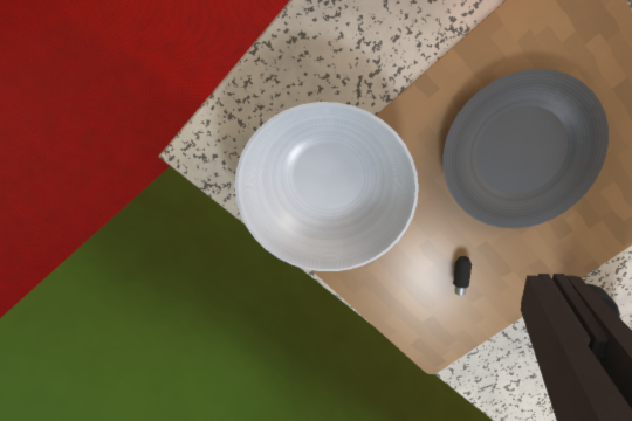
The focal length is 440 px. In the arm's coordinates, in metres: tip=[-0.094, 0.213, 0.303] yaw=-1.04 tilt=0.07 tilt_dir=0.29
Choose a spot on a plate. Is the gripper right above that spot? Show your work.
Plate: pixel (526, 149)
Going straight down, the gripper lands at: (388, 67)
Gap right in the picture ≈ 0.149 m
Gap up in the picture ≈ -0.083 m
Picture right, in the arm's axes = (cos(yaw), sin(yaw)) = (cos(-1.04), sin(-1.04)) = (0.506, -0.862)
Picture up, in the arm's axes = (-sin(yaw), cos(yaw)) = (0.862, 0.506)
Move = gap right * picture right + gap up * picture up = 0.149 * (0.506, -0.862) + (-0.083) * (0.862, 0.506) = (0.004, -0.170) m
Target = tip + move = (-0.094, 0.213) + (0.004, -0.170) = (-0.090, 0.043) m
Length of the move = sqrt(0.004^2 + (-0.170)^2) = 0.170 m
Lined up (within 0.02 m)? 0.170 >= 0.02, so no
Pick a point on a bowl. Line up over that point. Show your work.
Bowl: pixel (327, 186)
Going straight down, the gripper lands at: (388, 67)
Gap right in the picture ≈ -0.064 m
Gap up in the picture ≈ -0.123 m
Picture right, in the arm's axes = (cos(yaw), sin(yaw)) = (cos(-1.04), sin(-1.04)) = (0.506, -0.862)
Picture up, in the arm's axes = (-sin(yaw), cos(yaw)) = (0.862, 0.506)
Move = gap right * picture right + gap up * picture up = -0.064 * (0.506, -0.862) + (-0.123) * (0.862, 0.506) = (-0.138, -0.007) m
Target = tip + move = (-0.094, 0.213) + (-0.138, -0.007) = (-0.232, 0.206) m
Length of the move = sqrt((-0.138)^2 + (-0.007)^2) = 0.138 m
Lined up before moving (within 0.02 m)? 0.138 >= 0.02, so no
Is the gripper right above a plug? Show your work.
Plug: pixel (461, 275)
Going straight down, the gripper lands at: (388, 67)
Gap right in the picture ≈ 0.091 m
Gap up in the picture ≈ -0.232 m
Picture right, in the arm's axes = (cos(yaw), sin(yaw)) = (cos(-1.04), sin(-1.04)) = (0.506, -0.862)
Picture up, in the arm's axes = (-sin(yaw), cos(yaw)) = (0.862, 0.506)
Move = gap right * picture right + gap up * picture up = 0.091 * (0.506, -0.862) + (-0.232) * (0.862, 0.506) = (-0.154, -0.196) m
Target = tip + move = (-0.094, 0.213) + (-0.154, -0.196) = (-0.248, 0.017) m
Length of the move = sqrt((-0.154)^2 + (-0.196)^2) = 0.249 m
Lined up (within 0.02 m)? 0.249 >= 0.02, so no
